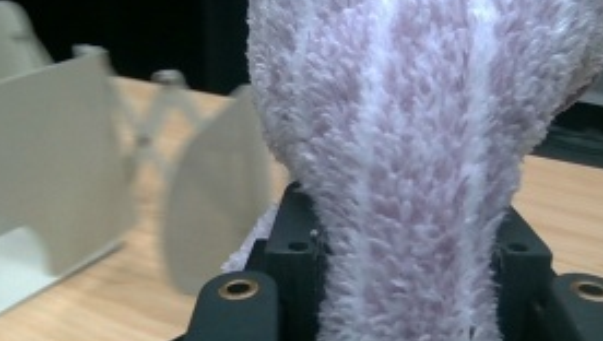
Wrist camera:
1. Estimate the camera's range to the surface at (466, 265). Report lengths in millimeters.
Approximately 73 mm.
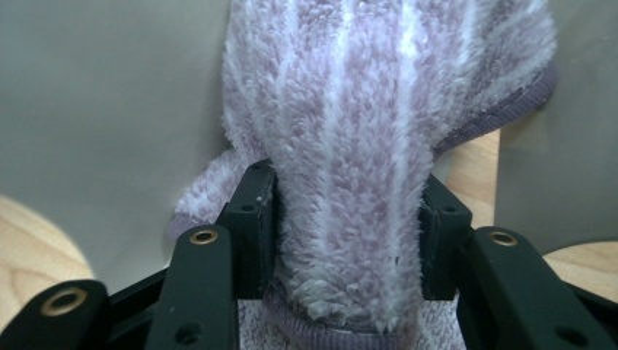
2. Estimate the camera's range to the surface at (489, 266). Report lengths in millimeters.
Approximately 63 mm.
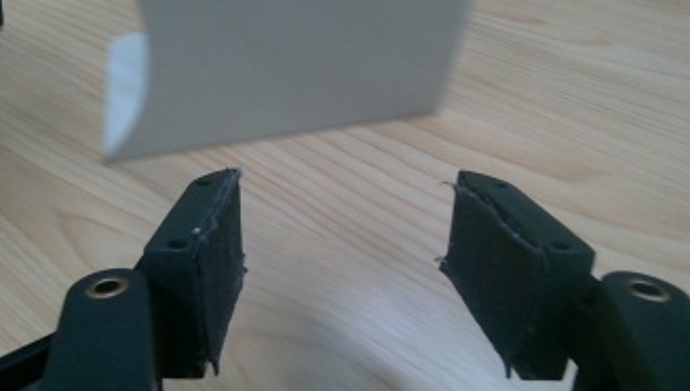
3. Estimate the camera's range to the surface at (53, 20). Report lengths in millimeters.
Approximately 224 mm.
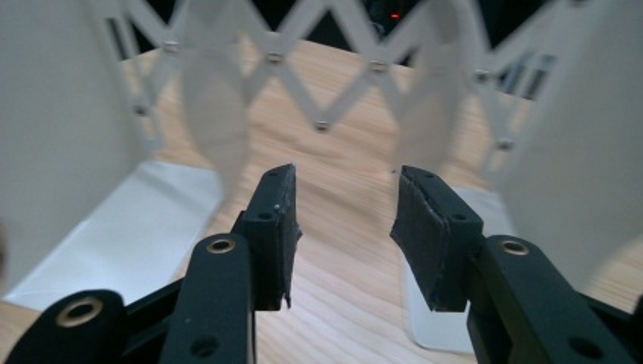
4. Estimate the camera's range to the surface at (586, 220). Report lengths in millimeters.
Approximately 185 mm.
